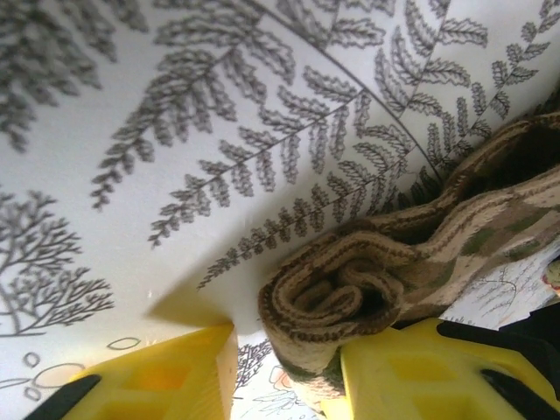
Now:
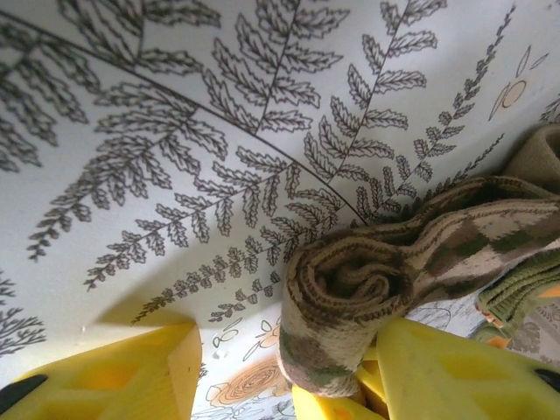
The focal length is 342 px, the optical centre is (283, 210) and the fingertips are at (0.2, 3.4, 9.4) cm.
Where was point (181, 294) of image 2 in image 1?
[246, 255]
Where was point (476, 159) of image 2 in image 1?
[559, 89]
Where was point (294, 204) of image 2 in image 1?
[362, 144]
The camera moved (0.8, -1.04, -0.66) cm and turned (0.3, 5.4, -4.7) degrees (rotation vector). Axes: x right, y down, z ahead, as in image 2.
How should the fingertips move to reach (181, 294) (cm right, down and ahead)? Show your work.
Match in image 1: (246, 255)
Lens distortion: small
With the camera's turn undone = (246, 255) rotated by (-0.3, -5.4, 4.7) degrees = (209, 253)
Disparity in y = 253 − 294 = -41 px
Pixels from centre = 253 − 210 = 43 px
Depth = (focal length × move down − pixels from centre × move ahead) ÷ disparity = (342 × (-1.04) − 43 × (-0.66)) ÷ (-41) = (-355.68 − (-28.38)) ÷ (-41) = -327.3 ÷ (-41) = 8.0 cm
Right of the camera = (x − centre x) × depth ÷ focal length = (181 − 283) × 8.0 ÷ 342 = -2.4 cm
Down from the camera = (y − centre y) × depth ÷ focal length = (294 − 210) × 8.0 ÷ 342 = 2.0 cm
Offset = (right, down, depth) − fingertips = (-2.4, 2.0, 8.0) − (0.2, 3.4, 9.4) = (-2.6, -1.4, -1.4) cm
Between the fingers? no
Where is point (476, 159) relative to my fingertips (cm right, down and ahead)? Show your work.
Match in image 1: (559, 89)
Lens distortion: small
With the camera's turn undone = (559, 89) rotated by (-0.3, -5.4, 4.7) degrees = (517, 119)
Disparity in x = 517 − 476 = 41 px
Pixels from centre = 517 − 283 = 234 px
Depth = (focal length × move right − pixels from centre × move ahead) ÷ disparity = (342 × 0.8 − 234 × (-0.66)) ÷ 41 = (273.6 − (-154.44)) ÷ 41 = 428.04 ÷ 41 = 10.4 cm
Right of the camera = (x − centre x) × depth ÷ focal length = (476 − 283) × 10.4 ÷ 342 = 5.9 cm
Down from the camera = (y − centre y) × depth ÷ focal length = (159 − 210) × 10.4 ÷ 342 = -1.6 cm
Offset = (right, down, depth) − fingertips = (5.9, -1.6, 10.4) − (0.2, 3.4, 9.4) = (5.7, -5.0, 1.0) cm
Between the fingers? no
